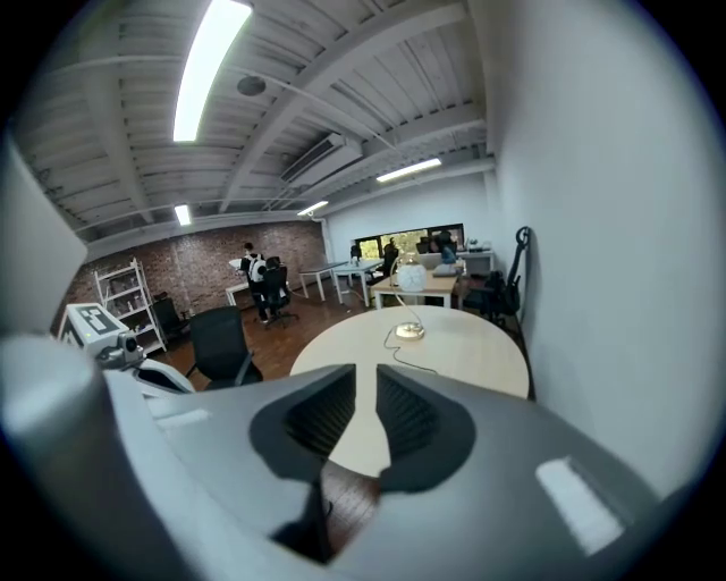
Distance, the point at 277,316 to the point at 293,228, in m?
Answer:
3.449 metres
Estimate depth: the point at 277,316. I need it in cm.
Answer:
320.9 centimetres
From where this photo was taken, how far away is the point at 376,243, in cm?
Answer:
524.7 centimetres
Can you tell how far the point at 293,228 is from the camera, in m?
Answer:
5.419 metres
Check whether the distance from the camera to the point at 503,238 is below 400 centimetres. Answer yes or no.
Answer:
yes
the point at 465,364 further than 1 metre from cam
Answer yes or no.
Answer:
no
